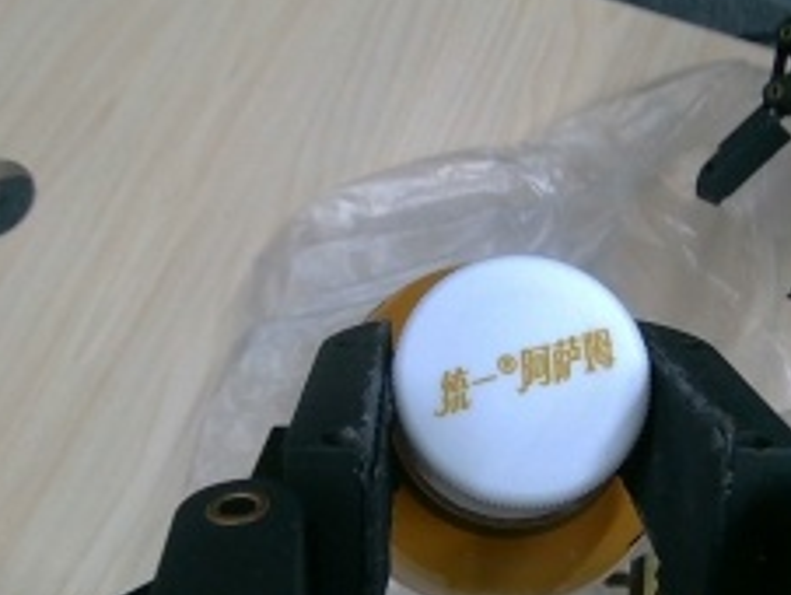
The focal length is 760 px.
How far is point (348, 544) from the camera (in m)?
0.075
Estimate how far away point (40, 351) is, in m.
0.384
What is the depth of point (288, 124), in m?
0.422
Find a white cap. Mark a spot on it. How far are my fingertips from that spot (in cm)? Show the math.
Where the fingertips would meet: pixel (509, 387), depth ≈ 11.4 cm
White cap: pixel (519, 358), depth ≈ 9.2 cm
Forward = object depth − fingertip depth = 9.2 − 11.4 = -2.2 cm
Right of the fingertips ≈ -0.1 cm
Down from the fingertips ≈ -0.5 cm
Distance = √(forward² + right² + down²) = √((-2.2)² + (-0.1)² + (-0.5)²) = 2.3 cm
